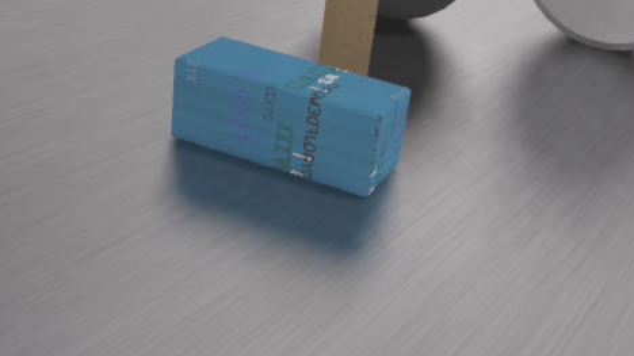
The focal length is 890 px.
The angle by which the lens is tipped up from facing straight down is 63°.
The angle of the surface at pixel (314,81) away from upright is 90°.
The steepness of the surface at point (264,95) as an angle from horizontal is 90°.
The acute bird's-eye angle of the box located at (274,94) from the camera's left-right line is 25°.
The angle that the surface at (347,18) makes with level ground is 90°.
